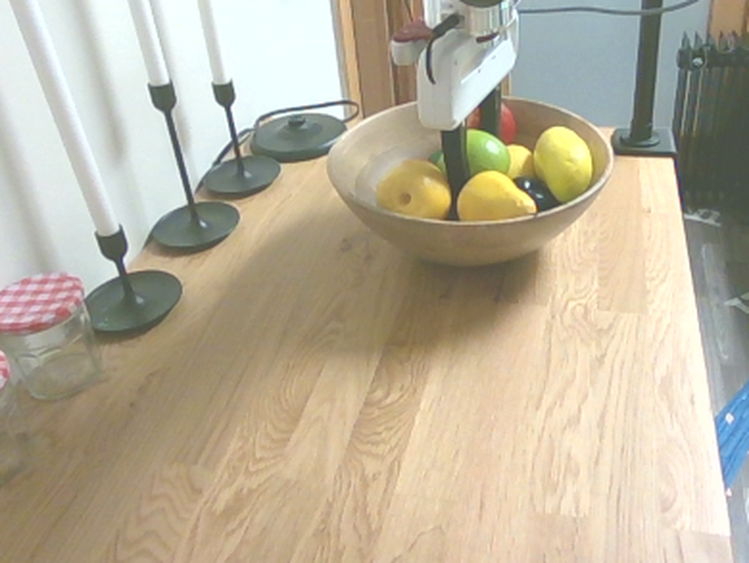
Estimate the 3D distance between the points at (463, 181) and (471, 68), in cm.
12.1
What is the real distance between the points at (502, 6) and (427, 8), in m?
0.072
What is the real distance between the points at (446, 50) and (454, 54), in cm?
0.8
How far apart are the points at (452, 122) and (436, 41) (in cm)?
7.6
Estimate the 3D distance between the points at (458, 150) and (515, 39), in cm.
16.3
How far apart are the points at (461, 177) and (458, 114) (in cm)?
9.2
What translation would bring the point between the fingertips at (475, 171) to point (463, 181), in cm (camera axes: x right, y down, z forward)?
-1.6, 1.1, -4.8
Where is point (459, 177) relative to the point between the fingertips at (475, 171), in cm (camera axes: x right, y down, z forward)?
-2.0, 0.7, -5.0
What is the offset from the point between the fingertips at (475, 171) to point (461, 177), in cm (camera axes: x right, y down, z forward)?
-1.8, 0.7, -5.1
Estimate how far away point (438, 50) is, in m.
0.689
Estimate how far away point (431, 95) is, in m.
0.698
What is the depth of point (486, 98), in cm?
83.4
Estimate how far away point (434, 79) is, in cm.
69.2
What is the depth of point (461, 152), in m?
0.764
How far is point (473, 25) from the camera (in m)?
0.716
